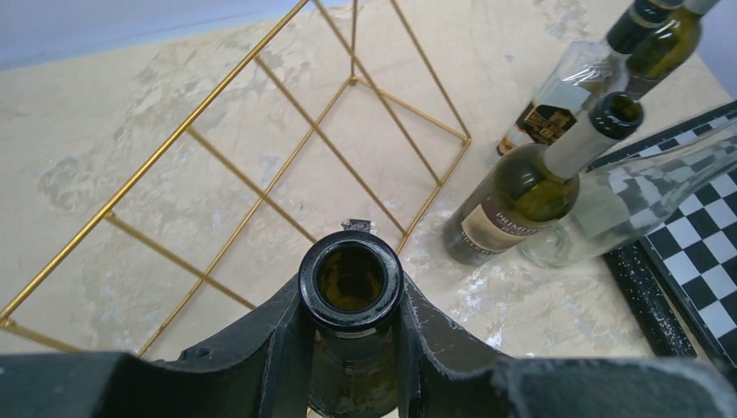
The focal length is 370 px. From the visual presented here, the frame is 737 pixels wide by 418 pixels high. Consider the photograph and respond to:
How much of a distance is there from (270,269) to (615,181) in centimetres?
38.2

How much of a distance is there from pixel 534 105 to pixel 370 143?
222 millimetres

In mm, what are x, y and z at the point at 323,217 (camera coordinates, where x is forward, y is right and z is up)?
(490, -59, -11)

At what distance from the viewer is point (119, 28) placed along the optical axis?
56.1 centimetres

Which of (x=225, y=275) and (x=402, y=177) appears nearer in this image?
(x=225, y=275)

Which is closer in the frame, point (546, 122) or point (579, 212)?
point (579, 212)

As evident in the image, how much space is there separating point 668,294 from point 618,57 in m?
0.337

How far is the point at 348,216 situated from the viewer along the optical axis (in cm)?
49.2

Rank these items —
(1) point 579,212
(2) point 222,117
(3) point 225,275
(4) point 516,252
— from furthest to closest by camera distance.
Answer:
(2) point 222,117 > (4) point 516,252 > (3) point 225,275 > (1) point 579,212

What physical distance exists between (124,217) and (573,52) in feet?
1.775

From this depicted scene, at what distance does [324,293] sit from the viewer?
0.112 m

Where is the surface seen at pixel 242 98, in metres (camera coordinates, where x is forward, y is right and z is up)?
(0.542, -0.182, 0.159)

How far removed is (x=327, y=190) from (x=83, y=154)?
0.325 meters

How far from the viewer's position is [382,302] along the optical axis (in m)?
0.099

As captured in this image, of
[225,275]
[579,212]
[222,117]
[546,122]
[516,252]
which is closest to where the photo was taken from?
[579,212]

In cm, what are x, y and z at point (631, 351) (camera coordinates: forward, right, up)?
(45.6, 33.0, -17.8)

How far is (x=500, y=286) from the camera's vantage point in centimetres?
47.5

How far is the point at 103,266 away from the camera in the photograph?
44.8cm

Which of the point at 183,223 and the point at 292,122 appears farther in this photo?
the point at 292,122

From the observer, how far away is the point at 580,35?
2.086ft

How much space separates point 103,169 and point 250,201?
0.197m

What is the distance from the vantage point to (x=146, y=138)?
510 millimetres

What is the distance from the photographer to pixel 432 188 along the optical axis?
51.5 cm
